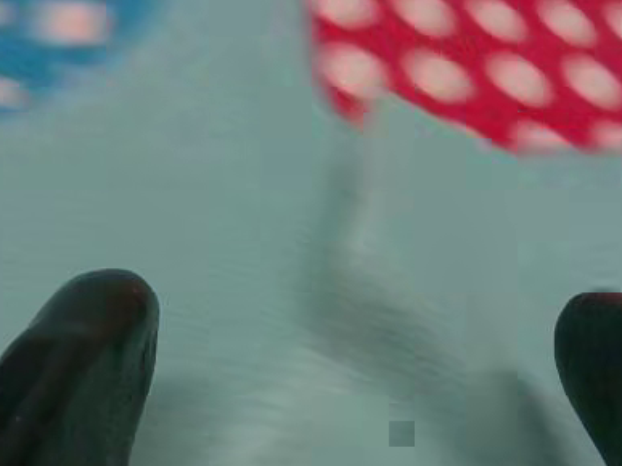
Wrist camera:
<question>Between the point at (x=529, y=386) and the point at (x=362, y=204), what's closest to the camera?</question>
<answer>point at (x=529, y=386)</answer>
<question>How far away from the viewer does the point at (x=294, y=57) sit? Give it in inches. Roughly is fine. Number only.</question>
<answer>7</answer>
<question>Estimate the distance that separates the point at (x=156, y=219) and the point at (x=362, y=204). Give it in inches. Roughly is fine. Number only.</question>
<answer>2</answer>
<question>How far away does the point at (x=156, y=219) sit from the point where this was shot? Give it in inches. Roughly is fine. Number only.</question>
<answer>6</answer>
